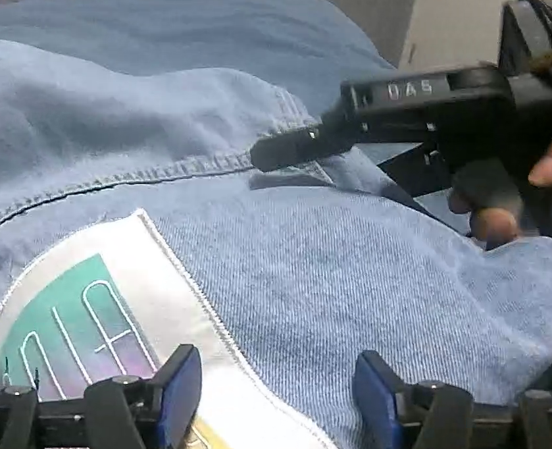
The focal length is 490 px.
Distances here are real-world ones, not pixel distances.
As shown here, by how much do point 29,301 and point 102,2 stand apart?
79.8 centimetres

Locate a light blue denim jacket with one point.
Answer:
(240, 215)

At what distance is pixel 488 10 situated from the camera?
6.842 feet

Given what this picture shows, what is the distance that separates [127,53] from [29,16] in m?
0.268

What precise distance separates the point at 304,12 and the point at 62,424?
85.5cm

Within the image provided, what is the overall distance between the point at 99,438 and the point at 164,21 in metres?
0.780

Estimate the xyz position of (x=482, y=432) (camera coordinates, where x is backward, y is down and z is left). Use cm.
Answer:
(-8.8, 4.3, -4.3)

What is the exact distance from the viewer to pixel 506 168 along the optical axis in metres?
0.243

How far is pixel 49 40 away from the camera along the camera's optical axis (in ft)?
2.141

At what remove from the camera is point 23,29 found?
67.6 centimetres

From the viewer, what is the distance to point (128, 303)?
15.5cm

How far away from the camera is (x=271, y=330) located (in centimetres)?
15.1

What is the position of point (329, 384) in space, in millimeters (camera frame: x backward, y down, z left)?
(-144, 49, -17)

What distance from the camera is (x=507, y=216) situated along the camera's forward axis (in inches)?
9.16

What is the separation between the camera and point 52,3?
0.774 meters
